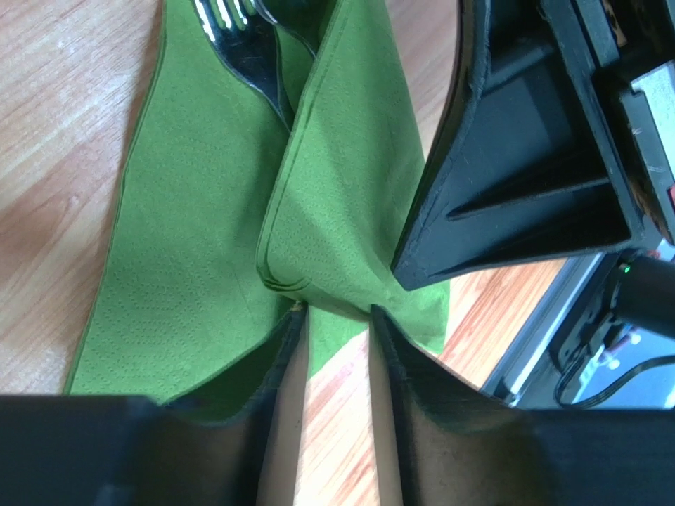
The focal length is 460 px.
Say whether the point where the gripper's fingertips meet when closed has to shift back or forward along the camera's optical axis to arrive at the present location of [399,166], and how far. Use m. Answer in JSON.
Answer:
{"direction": "forward", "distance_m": 0.033}

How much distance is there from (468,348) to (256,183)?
0.190 meters

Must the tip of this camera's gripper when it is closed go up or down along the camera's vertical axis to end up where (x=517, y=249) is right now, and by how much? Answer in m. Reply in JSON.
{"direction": "up", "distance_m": 0.022}

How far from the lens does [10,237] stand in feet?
0.394

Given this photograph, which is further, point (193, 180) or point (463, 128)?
point (193, 180)

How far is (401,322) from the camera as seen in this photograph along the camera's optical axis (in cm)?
22.0

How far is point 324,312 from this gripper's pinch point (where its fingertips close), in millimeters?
42

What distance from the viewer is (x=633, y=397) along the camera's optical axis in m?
0.571

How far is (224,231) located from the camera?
15.7 cm

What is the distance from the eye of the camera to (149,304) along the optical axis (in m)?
0.146

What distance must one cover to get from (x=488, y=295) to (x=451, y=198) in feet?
0.524

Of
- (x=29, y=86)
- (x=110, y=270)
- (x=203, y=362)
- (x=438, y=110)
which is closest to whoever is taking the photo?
(x=29, y=86)

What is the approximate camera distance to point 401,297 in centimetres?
20.6

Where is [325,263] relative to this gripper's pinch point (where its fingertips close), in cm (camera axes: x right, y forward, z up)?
(-0.5, 2.5, 1.7)

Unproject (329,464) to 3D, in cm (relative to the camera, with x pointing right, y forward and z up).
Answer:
(-0.4, 23.1, -10.8)

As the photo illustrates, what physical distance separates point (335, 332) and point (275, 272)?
4.9cm

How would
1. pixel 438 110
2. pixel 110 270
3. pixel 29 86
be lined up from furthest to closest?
pixel 438 110 > pixel 110 270 > pixel 29 86

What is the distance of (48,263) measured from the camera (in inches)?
5.02

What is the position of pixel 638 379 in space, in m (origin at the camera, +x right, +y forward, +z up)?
(0.379, 0.565, -0.159)

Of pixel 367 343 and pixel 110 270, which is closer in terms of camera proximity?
pixel 110 270

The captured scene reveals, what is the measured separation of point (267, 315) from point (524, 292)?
8.22 inches

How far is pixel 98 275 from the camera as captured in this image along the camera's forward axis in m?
0.137

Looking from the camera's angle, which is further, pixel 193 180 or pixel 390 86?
pixel 390 86

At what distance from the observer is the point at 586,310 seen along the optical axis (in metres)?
0.371

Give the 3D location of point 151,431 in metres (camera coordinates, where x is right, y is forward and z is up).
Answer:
(-0.014, 0.035, -0.014)

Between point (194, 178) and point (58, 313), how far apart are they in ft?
0.185

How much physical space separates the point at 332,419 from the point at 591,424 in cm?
20.5
